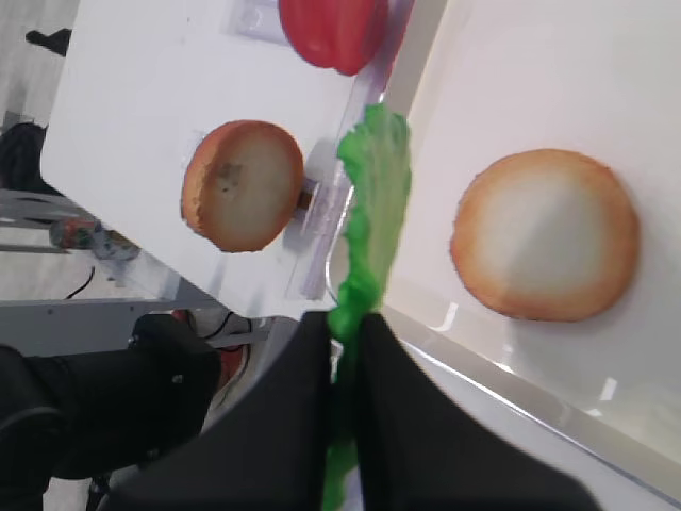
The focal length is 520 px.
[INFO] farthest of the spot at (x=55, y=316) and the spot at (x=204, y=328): spot at (x=204, y=328)
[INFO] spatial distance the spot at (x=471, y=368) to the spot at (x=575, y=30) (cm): 20
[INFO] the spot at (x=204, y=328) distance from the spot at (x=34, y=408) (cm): 117
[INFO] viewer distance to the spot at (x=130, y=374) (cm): 43
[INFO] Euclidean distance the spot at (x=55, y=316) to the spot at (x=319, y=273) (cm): 72
